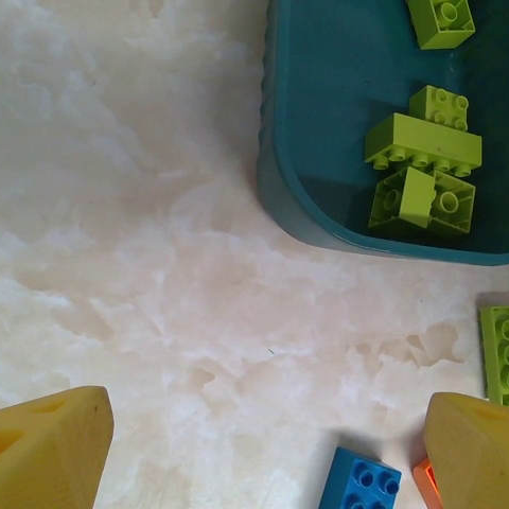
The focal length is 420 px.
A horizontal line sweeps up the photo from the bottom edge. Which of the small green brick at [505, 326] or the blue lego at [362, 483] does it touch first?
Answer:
the blue lego
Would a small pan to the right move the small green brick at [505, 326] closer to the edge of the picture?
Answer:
no
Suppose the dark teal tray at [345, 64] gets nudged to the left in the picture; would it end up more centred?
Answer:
yes
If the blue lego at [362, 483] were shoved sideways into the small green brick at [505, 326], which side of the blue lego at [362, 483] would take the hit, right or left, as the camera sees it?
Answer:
right
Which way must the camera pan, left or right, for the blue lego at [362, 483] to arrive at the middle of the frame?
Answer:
right
